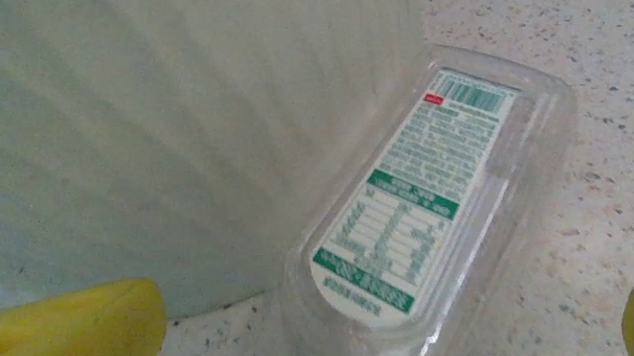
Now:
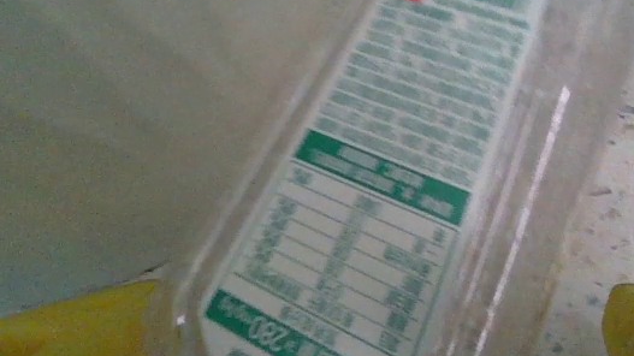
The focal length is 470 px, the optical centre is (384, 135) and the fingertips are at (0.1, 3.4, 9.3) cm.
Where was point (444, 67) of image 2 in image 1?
[450, 140]
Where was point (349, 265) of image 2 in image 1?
[392, 237]
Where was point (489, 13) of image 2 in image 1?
[478, 113]
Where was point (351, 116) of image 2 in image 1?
[398, 162]
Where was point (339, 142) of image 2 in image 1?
[391, 176]
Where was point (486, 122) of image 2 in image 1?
[471, 169]
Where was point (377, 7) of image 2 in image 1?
[416, 107]
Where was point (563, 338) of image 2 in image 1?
[542, 333]
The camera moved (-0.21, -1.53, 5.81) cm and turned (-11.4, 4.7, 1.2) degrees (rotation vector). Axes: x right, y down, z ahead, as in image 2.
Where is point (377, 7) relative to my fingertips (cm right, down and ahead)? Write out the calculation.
Same point in image 1: (416, 107)
Lens distortion: small
Corrected for the turn = (416, 107) rotated by (11.4, -4.7, -1.2) degrees = (376, 11)
Disparity in y = 11 - 7 = 4 px, too small to triangulate
Depth by eye ~ 15.4 cm
Right of the camera = (x - centre x) * depth / focal length = (377 - 384) * 15.4 / 470 = -0.2 cm
Down from the camera = (y - centre y) * depth / focal length = (7 - 135) * 15.4 / 470 = -4.2 cm
Offset = (right, down, depth) - fingertips = (-0.2, -4.2, 15.4) - (0.1, 3.4, 9.3) = (-0.3, -7.6, 6.1) cm
Between the fingers? no
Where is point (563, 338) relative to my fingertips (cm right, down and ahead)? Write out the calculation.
Same point in image 1: (542, 333)
Lens distortion: small
Corrected for the turn = (542, 333) rotated by (11.4, -4.7, -1.2) degrees = (495, 224)
Disparity in y = 224 - 338 = -114 px
Pixels from centre = 224 - 135 = 89 px
Depth = (focal length * move down - pixels from centre * move ahead) / disparity = (470 * (-1.53) - 89 * 5.81) / (-114) = (-719.1 - 517.09) / (-114) = -1236.19 / (-114) = 10.8 cm
Right of the camera = (x - centre x) * depth / focal length = (563 - 384) * 10.8 / 470 = 4.1 cm
Down from the camera = (y - centre y) * depth / focal length = (338 - 135) * 10.8 / 470 = 4.7 cm
Offset = (right, down, depth) - fingertips = (4.1, 4.7, 10.8) - (0.1, 3.4, 9.3) = (4.0, 1.3, 1.5) cm
Between the fingers? no
